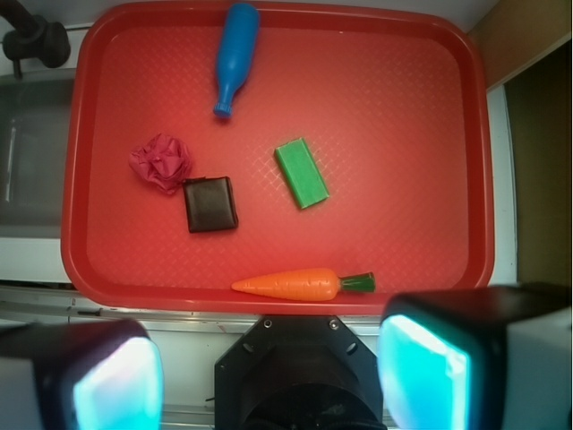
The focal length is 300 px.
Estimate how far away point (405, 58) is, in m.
0.279
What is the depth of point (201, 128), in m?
0.270
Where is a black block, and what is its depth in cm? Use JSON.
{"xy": [210, 204], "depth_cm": 25.3}
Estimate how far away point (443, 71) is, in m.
0.279
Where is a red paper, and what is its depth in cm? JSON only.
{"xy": [162, 161], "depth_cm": 23.6}
